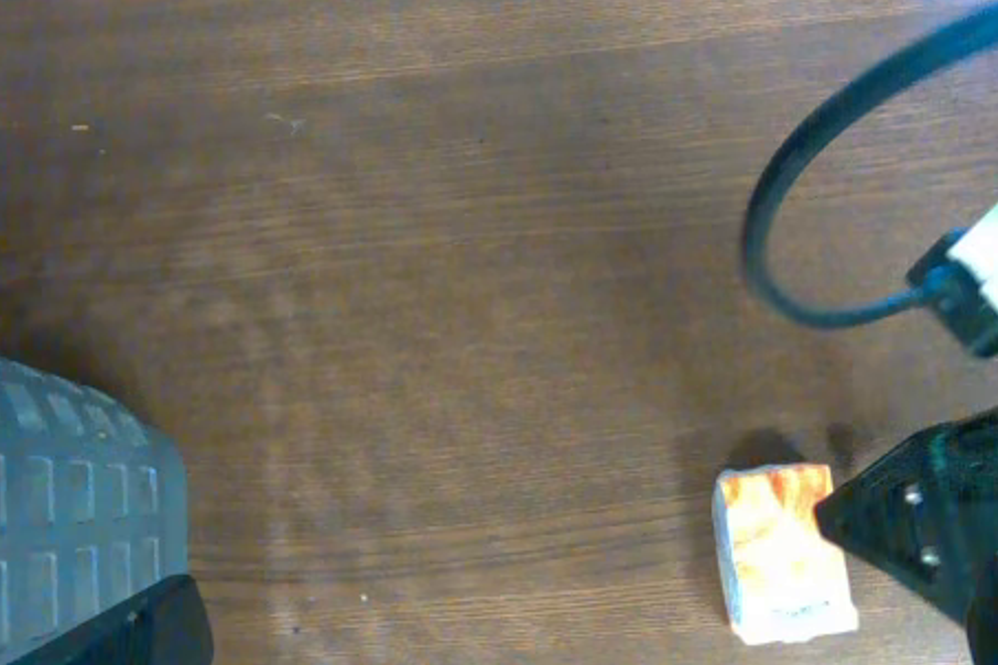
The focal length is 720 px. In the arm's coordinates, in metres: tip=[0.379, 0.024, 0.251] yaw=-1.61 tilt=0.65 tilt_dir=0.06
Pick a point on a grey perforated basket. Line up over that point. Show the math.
Grey perforated basket: pixel (25, 483)
Going straight down, the gripper lands at: (610, 530)
Gap right in the picture ≈ -0.196 m
Gap up in the picture ≈ 0.017 m
Picture right, in the arm's axes = (cos(yaw), sin(yaw)) = (cos(-1.61), sin(-1.61)) = (-0.039, -0.999)
Picture up, in the arm's axes = (-sin(yaw), cos(yaw)) = (0.999, -0.039)
Move = gap right × picture right + gap up × picture up = -0.196 × (-0.039, -0.999) + 0.017 × (0.999, -0.039) = (0.025, 0.195) m
Target = tip + move = (0.379, 0.024) + (0.025, 0.195) = (0.404, 0.219) m
Length of the move = √(0.025² + 0.195²) = 0.197 m
Lined up before the move (within 0.02 m)? 0.197 ≥ 0.02, so no
